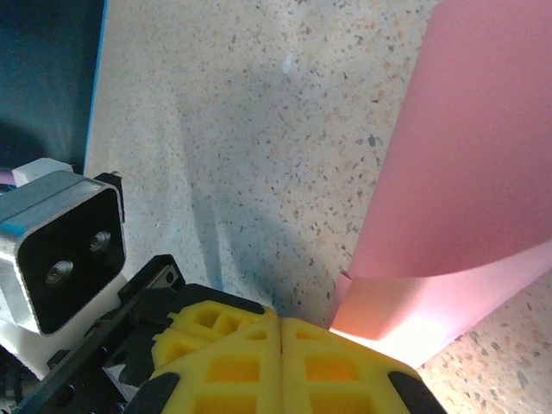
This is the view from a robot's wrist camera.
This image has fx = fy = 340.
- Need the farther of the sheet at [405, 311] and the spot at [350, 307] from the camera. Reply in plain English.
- Comparing how far the sheet at [405, 311] and the spot at [350, 307] are from the camera, the farther is the spot at [350, 307].
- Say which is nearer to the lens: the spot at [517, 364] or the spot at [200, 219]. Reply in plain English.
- Comparing the spot at [517, 364] and the spot at [200, 219], the smaller distance from the camera belongs to the spot at [517, 364].
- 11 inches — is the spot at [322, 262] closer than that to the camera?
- yes
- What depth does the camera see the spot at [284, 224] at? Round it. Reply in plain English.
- The spot at [284, 224] has a depth from the camera of 7 inches.
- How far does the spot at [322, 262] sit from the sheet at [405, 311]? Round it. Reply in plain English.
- The direct distance between the sheet at [405, 311] and the spot at [322, 262] works out to 2 inches.
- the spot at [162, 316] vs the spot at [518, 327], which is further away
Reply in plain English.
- Checking the spot at [162, 316] against the spot at [518, 327], the farther from the camera turns out to be the spot at [162, 316].
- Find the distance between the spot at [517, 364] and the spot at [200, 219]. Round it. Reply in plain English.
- The distance separating the spot at [517, 364] and the spot at [200, 219] is roughly 8 inches.
